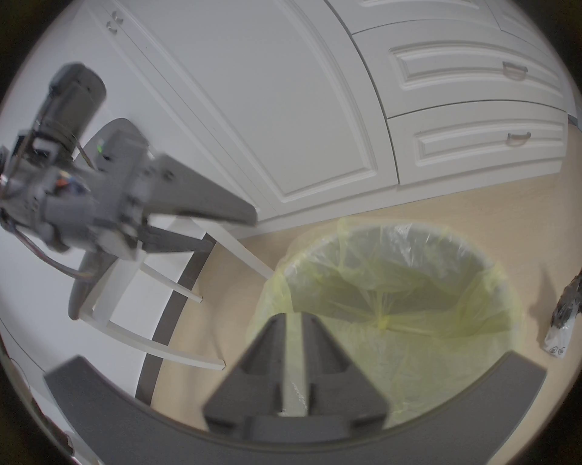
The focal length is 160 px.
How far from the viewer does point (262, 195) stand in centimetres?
51.2

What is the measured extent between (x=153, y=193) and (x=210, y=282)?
2.527 feet

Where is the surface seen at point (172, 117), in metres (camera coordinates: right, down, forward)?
(-0.346, -0.337, 0.324)

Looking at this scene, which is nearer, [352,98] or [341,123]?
[352,98]

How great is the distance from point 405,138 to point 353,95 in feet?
0.480

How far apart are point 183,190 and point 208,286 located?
2.529ft

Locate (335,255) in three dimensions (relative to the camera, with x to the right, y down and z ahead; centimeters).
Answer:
(5.0, 2.6, 17.1)

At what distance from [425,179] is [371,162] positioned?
0.516 feet

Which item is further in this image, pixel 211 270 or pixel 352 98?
pixel 211 270

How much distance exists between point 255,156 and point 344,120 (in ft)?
0.808

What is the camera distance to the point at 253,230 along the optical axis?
27.73 inches

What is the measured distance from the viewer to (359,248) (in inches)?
5.97

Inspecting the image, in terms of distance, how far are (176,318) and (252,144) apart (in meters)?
0.897

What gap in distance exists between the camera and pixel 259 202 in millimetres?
544

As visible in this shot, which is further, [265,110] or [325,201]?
[325,201]

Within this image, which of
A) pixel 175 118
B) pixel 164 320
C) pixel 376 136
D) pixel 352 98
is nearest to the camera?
pixel 352 98

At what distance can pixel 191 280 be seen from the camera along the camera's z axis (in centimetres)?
77.8

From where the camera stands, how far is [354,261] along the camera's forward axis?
16.1 cm

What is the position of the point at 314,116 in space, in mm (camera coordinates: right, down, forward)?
(52, -252, 289)

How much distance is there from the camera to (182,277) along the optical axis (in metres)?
0.738

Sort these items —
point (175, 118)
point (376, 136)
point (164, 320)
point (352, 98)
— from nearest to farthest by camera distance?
point (352, 98) → point (376, 136) → point (175, 118) → point (164, 320)

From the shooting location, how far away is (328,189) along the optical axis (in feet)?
1.429

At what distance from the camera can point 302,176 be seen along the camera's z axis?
0.424m
